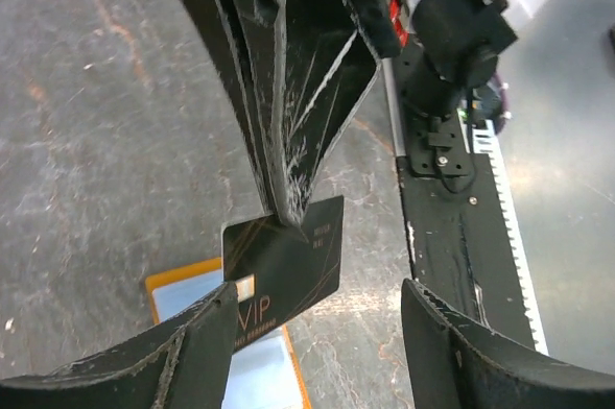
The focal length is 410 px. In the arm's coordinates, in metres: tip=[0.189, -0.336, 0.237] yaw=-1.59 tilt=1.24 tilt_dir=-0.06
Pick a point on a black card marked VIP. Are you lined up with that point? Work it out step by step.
Black card marked VIP: pixel (292, 263)
Going straight down, the gripper lands at: (287, 353)
Error right in the image ≈ -0.008 m
Error up in the image ≈ 0.019 m
Image right, in the arm's axes = (cos(yaw), sin(yaw)) = (cos(-1.59), sin(-1.59)) = (-0.019, -1.000)
Image up, in the arm's axes = (-sin(yaw), cos(yaw)) = (1.000, -0.019)
Move = error right × image right + error up × image up = -0.008 × (-0.019, -1.000) + 0.019 × (1.000, -0.019) = (0.019, 0.008) m
New position = tip + move = (0.189, -0.336) + (0.019, 0.008) = (0.208, -0.328) m
Length of the move = √(0.019² + 0.008²) = 0.021 m
Lined up (within 0.02 m)? 0.021 ≥ 0.02, so no
